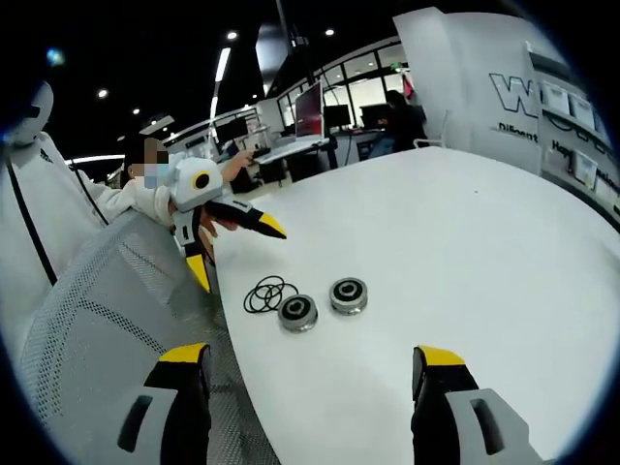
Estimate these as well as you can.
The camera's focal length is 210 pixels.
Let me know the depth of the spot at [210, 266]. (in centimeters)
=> Maybe 34.5 centimeters.
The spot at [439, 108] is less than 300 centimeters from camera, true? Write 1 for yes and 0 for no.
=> 1
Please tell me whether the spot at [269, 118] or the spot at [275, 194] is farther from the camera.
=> I think the spot at [269, 118].
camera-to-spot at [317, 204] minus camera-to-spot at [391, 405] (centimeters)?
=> The gap is 34.4 centimeters.
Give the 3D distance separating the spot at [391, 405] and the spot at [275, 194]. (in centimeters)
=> Approximately 58.9 centimeters.
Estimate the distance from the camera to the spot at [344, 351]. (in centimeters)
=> 17.4 centimeters or so.
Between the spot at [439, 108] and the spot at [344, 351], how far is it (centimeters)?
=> About 242.8 centimeters apart.
